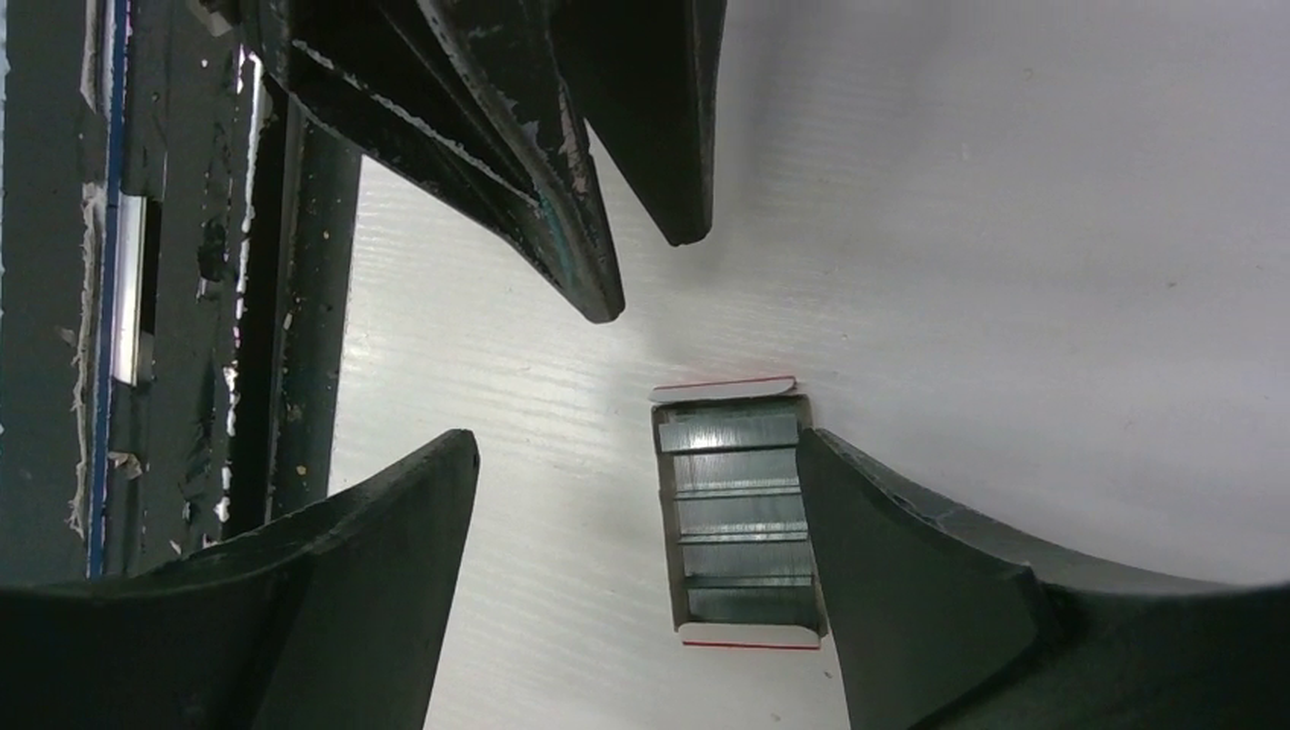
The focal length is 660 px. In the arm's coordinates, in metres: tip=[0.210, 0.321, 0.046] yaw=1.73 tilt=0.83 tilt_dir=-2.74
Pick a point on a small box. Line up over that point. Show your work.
Small box: pixel (727, 425)
Going straight down, the gripper lands at: (671, 414)
Offset right in the picture ≈ 0.016 m
Offset up in the picture ≈ -0.003 m
Picture right, in the arm's axes = (cos(yaw), sin(yaw)) = (cos(1.73), sin(1.73)) = (-0.159, 0.987)
Picture up, in the arm's axes = (-sin(yaw), cos(yaw)) = (-0.987, -0.159)
Move = offset right × picture right + offset up × picture up = 0.016 × (-0.159, 0.987) + (-0.003) × (-0.987, -0.159) = (0.000, 0.016) m
Target = tip + move = (0.210, 0.321) + (0.000, 0.016) = (0.210, 0.337) m
Length of the move = √(0.000² + 0.016²) = 0.016 m
Lined up to begin with (within 0.02 m)? 0.016 < 0.02, so yes
